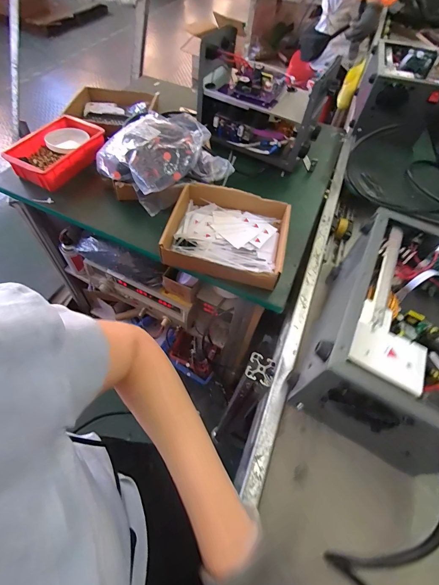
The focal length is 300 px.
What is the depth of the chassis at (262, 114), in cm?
71.3
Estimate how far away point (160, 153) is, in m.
0.60
